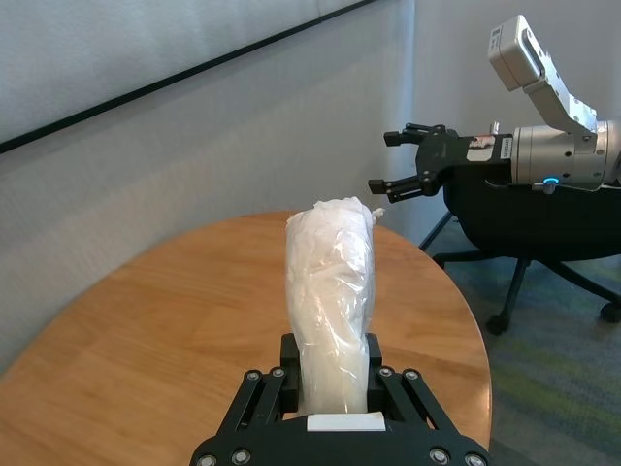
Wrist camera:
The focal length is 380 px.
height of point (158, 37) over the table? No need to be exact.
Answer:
Around 31 centimetres.
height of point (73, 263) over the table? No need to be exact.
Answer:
Around 5 centimetres.
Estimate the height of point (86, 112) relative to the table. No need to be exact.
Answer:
Around 25 centimetres.
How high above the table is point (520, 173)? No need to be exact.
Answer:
Around 14 centimetres.
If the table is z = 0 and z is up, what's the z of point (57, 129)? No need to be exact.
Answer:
Around 24 centimetres.
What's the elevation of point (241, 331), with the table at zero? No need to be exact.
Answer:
Around 0 centimetres.
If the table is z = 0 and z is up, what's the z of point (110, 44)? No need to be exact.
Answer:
Around 32 centimetres.
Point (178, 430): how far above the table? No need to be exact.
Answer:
Around 0 centimetres.
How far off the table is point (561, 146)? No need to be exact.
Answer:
Around 17 centimetres.
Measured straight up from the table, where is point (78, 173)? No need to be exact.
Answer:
Around 17 centimetres.
